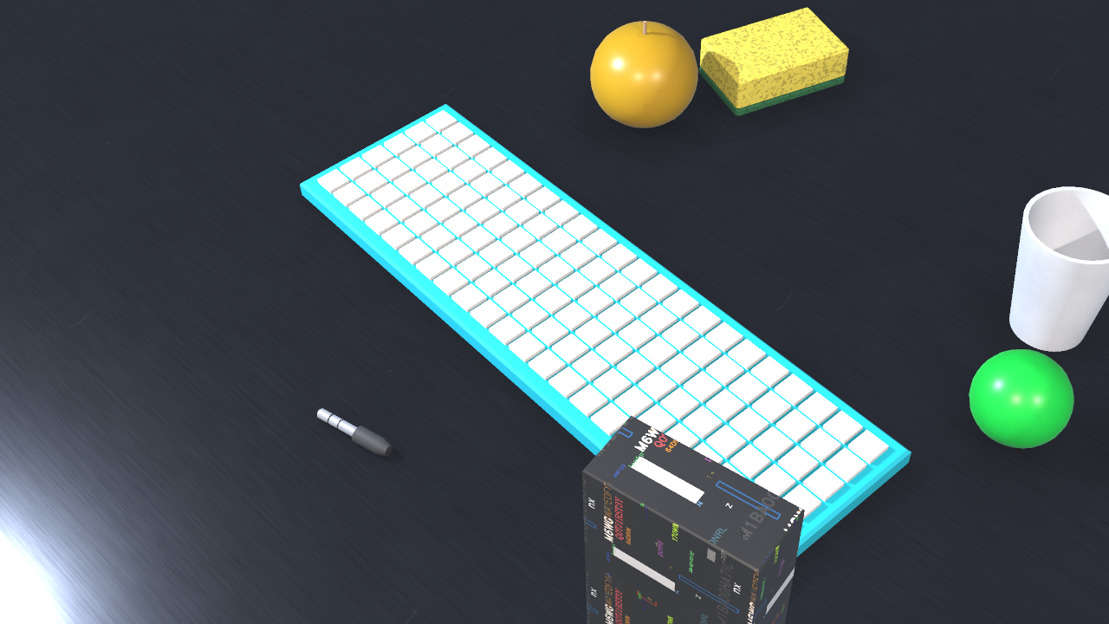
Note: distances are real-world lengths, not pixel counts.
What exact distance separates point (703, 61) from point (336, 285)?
333 millimetres

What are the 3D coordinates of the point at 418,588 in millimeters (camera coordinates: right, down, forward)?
(-74, 151, 739)

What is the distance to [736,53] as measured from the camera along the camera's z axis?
1001 mm

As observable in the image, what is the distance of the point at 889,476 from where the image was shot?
772mm

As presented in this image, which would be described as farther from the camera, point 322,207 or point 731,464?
point 322,207

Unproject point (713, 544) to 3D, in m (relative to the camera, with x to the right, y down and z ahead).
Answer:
(0.062, 0.091, 0.533)

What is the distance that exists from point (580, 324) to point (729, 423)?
11.8 centimetres

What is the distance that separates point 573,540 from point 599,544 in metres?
0.168

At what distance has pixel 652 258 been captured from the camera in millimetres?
887

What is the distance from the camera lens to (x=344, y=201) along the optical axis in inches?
36.55

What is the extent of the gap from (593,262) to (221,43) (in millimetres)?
401

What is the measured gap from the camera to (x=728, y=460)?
773 mm

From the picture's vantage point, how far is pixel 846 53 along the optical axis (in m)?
1.002

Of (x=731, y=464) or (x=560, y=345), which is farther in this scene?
(x=560, y=345)

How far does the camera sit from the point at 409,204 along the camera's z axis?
0.924m

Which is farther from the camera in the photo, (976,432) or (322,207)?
(322,207)

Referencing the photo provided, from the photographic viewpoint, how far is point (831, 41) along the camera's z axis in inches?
39.65

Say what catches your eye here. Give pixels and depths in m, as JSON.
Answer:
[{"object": "plug", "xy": [358, 433], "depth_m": 0.800}, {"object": "ball", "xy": [1021, 399], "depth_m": 0.751}]
